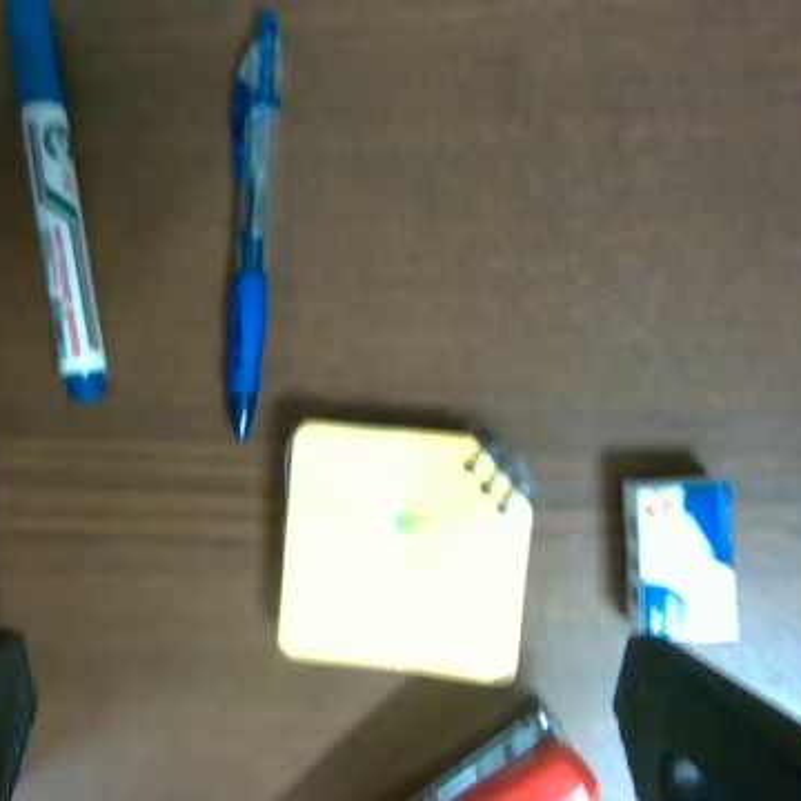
How far forward, along the gripper's axis, is the notepad near 410,508 from the tips of the jaws? Use a full sentence. -> The fingertips would draw level with the notepad near 410,508 after a forward move of 13.1 cm.
What advance is still needed to bring the fingertips level with the blue pen near 256,81? Use a full sentence. -> Measured along the approach axis, the fingertips are short of the blue pen near 256,81 by 19.4 cm.
how far to strafe and how far to raise or lower to aim at the blue marker near 50,190
Use a full sentence. -> The alignment correction needed for the blue marker near 50,190 in the tool frame is 9.5 cm to the left and 3.4 cm up.
Which way is the blue pen near 256,81 from the gripper, left or right? Use a full sentence. -> Relative to the end effector, the blue pen near 256,81 falls on the left.
Does the end effector have to travel left to line up with the notepad near 410,508? -> nope
In the approach direction, what's the distance between the fingertips and the blue marker near 50,190? Use a full sentence. -> Moving straight along its axis, the tool tip reaches the level of the blue marker near 50,190 after 17.9 cm.
Teleop check: in the wrist view, should I jog up or down to line up with the blue pen near 256,81, and how far? Use a full sentence. -> The end-effector-frame vertical offset from the gripper line to the blue pen near 256,81 comes out to 6.8 cm up.
